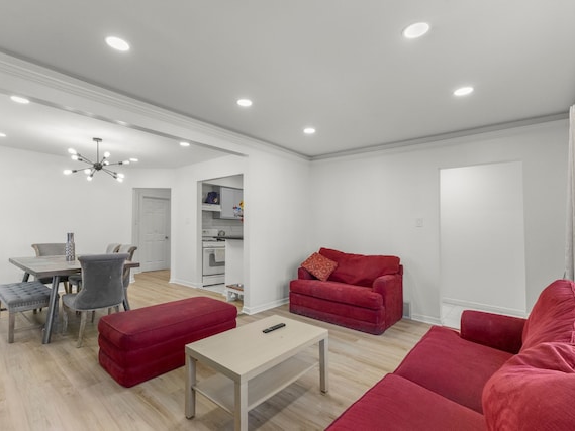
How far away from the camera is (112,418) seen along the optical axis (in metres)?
1.83

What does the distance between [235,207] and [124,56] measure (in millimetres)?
5125

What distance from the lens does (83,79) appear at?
2.30 m

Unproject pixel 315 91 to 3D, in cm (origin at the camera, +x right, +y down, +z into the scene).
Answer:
(25, -112, 257)

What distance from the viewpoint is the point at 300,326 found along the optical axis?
230 cm

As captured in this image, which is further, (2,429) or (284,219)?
(284,219)

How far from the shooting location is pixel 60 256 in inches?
169

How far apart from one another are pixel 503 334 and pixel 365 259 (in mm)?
2160

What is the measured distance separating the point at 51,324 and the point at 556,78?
5217 mm

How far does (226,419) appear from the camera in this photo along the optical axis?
1.86 metres

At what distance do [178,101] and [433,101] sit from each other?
246 cm

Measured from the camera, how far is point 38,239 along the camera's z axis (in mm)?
4979

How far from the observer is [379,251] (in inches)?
169

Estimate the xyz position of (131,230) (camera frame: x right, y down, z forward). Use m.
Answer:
(-3.53, 0.34, 6.36)

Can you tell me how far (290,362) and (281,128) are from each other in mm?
2631

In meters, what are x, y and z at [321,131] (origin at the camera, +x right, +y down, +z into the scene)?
(0.44, -1.08, 3.69)

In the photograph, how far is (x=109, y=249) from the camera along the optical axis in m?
4.68

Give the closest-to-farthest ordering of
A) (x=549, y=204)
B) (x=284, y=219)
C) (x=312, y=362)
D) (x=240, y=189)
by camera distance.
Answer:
1. (x=312, y=362)
2. (x=549, y=204)
3. (x=284, y=219)
4. (x=240, y=189)

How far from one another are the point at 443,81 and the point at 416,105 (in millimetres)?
483

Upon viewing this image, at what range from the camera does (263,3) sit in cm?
153

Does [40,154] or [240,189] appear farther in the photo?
[240,189]

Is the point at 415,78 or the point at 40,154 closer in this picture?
the point at 415,78

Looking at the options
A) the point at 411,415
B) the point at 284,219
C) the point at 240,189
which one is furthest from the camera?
the point at 240,189
